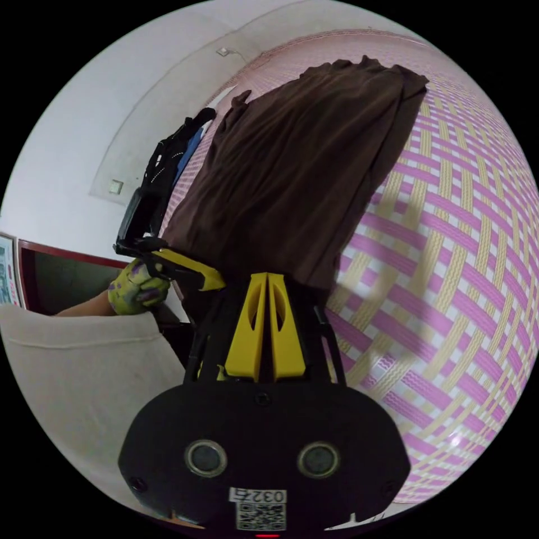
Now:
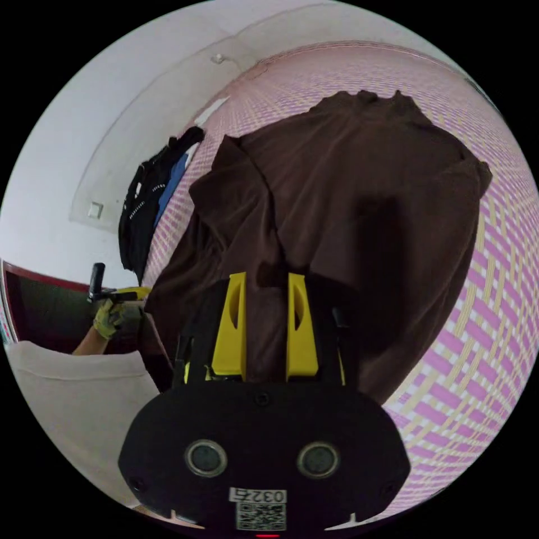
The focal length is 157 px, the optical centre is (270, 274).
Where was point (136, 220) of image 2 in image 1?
[156, 182]
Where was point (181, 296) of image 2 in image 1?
[193, 209]
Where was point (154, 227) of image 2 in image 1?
[173, 186]
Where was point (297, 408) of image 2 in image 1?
on the gripper
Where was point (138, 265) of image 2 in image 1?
[156, 224]
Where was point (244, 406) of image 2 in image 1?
on the gripper
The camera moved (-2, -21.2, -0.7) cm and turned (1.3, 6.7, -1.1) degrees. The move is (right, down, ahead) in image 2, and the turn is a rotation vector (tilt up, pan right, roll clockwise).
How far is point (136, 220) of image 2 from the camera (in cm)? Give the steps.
Match in image 1: (156, 182)
Lens distortion: too large to triangulate
Depth by eye ≈ 57.3 cm
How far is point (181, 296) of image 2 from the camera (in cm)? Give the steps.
Match in image 1: (193, 209)
Lens distortion: too large to triangulate
Depth by eye ≈ 33.9 cm
